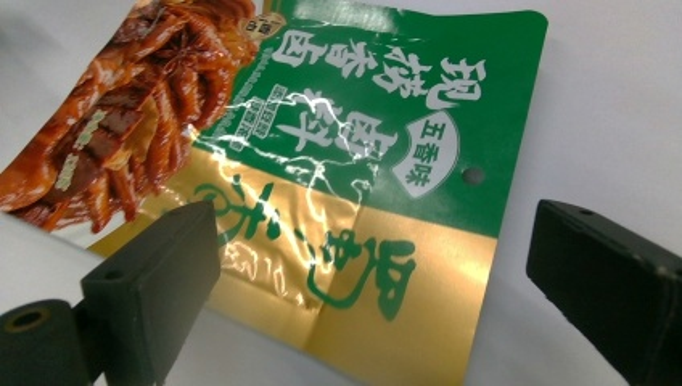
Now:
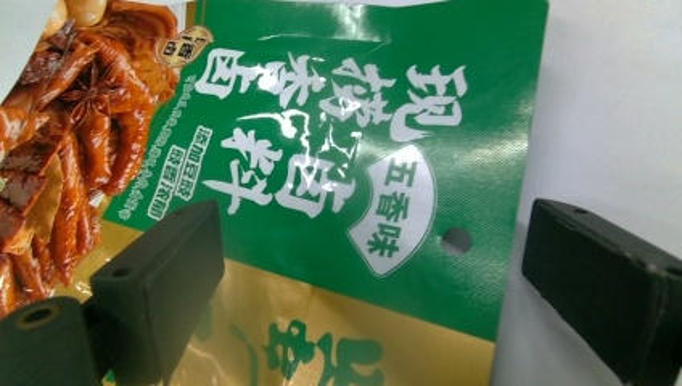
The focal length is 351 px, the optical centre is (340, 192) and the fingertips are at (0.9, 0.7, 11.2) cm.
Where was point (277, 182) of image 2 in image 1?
[336, 130]
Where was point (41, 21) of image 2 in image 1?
out of view
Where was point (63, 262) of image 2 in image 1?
[156, 177]
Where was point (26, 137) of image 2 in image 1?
[123, 82]
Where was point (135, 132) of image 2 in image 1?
[221, 85]
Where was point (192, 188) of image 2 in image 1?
[267, 130]
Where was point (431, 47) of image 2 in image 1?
[460, 45]
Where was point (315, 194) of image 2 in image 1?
[366, 141]
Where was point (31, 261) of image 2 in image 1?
[126, 175]
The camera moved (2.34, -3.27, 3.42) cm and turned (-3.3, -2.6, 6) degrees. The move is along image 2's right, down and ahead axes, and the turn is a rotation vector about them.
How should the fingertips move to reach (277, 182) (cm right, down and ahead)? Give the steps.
In image 1: (336, 130)
Lens distortion: small
With the camera's turn undone = (336, 130) rotated by (3.3, 2.6, -6) degrees = (344, 109)
Disparity in y = 109 - 182 = -73 px
Pixels from centre = 109 - 192 = -83 px
Depth = (focal length × move down - pixels from centre × move ahead) / disparity = (351 × (-3.27) - (-83) × 3.42) / (-73) = (-1147.77 - (-283.86)) / (-73) = -863.91 / (-73) = 11.8 cm
Right of the camera = (x - centre x) × depth / focal length = (277 - 340) × 11.8 / 351 = -2.1 cm
Down from the camera = (y - centre y) × depth / focal length = (182 - 192) × 11.8 / 351 = -0.3 cm
Offset = (right, down, depth) - fingertips = (-2.1, -0.3, 11.8) - (0.9, 0.7, 11.2) = (-3.0, -1.0, 0.6) cm
Is that point where the fingertips would close? maybe
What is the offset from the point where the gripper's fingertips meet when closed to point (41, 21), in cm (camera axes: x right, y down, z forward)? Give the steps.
In image 1: out of view, so can't triangulate
Depth ≈ 19.3 cm
Right of the camera ≈ -16.6 cm
Down from the camera ≈ -9.5 cm
Offset = (right, down, depth) - fingertips = (-16.6, -9.5, 19.3) - (0.9, 0.7, 11.2) = (-17.5, -10.2, 8.1) cm
Is that point where the fingertips would close? no
